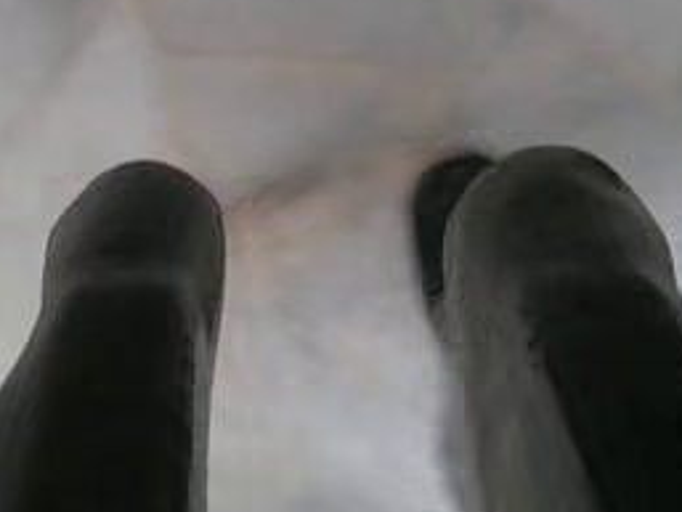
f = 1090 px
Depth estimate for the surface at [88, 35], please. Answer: Approximately 59.6 cm
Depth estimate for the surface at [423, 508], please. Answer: Approximately 65.3 cm
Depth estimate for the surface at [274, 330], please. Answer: Approximately 63.1 cm
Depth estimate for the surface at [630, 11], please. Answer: Approximately 58.7 cm
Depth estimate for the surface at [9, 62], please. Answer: Approximately 60.0 cm
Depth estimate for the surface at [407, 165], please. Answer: Approximately 60.8 cm
